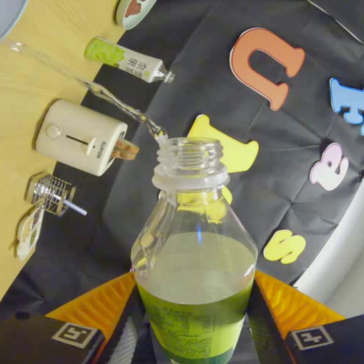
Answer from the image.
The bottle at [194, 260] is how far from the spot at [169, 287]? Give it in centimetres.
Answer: Just about 1.9 cm.
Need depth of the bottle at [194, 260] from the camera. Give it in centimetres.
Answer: Roughly 9.6 cm.
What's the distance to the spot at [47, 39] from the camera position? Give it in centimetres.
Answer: 28.8 cm.
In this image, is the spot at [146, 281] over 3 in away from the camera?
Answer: yes
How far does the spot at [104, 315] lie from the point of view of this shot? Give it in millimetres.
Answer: 88 mm, roughly.
